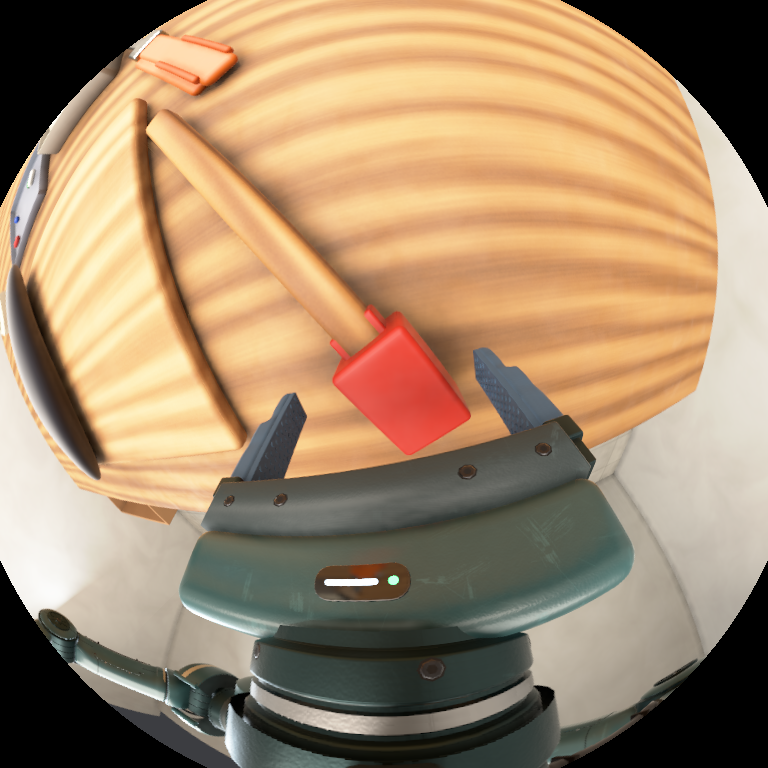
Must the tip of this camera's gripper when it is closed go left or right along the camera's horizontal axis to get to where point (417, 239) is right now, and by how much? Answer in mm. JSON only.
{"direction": "right", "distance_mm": 21}

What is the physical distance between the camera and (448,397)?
0.470 ft

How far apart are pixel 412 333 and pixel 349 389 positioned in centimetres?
4.7

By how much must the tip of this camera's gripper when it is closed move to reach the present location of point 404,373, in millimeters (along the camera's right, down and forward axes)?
(11, -6, -16)

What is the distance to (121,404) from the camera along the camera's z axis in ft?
0.584

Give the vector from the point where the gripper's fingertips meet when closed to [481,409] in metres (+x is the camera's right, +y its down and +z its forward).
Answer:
(0.084, 0.021, 0.056)

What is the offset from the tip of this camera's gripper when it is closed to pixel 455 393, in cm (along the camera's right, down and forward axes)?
(4.1, 0.5, -0.8)

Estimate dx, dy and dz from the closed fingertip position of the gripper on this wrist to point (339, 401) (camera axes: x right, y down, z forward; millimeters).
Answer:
(-36, 13, 50)

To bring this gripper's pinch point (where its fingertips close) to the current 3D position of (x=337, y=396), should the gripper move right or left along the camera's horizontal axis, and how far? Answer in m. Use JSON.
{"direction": "left", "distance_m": 0.038}

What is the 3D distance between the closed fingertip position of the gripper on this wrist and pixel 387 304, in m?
0.056

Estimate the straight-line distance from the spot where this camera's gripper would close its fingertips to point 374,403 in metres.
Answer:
0.014

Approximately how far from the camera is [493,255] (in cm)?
14.8

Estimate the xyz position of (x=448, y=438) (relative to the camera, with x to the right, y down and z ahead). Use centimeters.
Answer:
(5.9, 5.0, 22.3)

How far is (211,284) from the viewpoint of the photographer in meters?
0.153

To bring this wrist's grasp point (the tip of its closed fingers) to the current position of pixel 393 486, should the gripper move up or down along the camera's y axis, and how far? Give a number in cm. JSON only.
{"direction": "down", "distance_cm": 2.4}

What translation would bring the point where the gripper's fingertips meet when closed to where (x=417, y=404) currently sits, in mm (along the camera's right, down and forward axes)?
(19, 11, -7)

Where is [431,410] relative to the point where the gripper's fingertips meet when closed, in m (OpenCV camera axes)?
(0.028, 0.015, -0.005)

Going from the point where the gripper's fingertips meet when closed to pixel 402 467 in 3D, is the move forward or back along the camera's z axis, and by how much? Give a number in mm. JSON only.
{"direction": "back", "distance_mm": 89}

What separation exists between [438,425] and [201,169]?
0.226m

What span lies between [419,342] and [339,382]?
50mm
